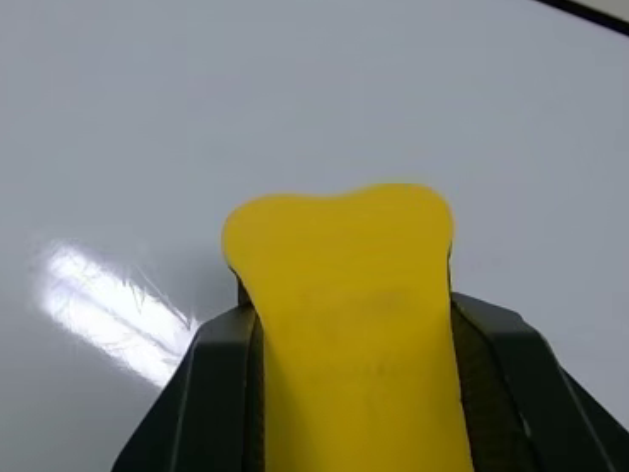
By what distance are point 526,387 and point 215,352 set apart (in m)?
0.036

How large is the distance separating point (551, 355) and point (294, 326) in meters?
0.035

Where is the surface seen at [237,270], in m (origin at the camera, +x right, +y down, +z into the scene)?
(-0.012, 0.005, 0.102)

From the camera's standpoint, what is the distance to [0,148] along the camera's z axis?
0.171m

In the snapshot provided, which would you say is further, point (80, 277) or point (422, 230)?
point (80, 277)

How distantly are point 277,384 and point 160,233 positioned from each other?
0.250 feet

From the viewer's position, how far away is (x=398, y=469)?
0.278 ft

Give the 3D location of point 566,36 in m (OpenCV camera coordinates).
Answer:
(0.061, -0.048, 0.167)

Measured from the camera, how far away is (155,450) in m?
0.067

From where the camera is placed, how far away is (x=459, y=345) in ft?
0.300

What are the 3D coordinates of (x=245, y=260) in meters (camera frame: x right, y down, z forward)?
(-0.011, 0.004, 0.103)

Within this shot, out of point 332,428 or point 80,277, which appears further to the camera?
point 80,277

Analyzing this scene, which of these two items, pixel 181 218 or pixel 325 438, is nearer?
pixel 325 438

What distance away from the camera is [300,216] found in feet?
0.356

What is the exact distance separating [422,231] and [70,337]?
8.6 cm

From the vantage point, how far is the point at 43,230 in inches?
6.28

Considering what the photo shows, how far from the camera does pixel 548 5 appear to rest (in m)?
0.172

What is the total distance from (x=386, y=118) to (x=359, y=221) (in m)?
0.066

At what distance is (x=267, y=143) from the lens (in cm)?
16.7

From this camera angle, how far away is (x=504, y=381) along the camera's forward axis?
76 mm
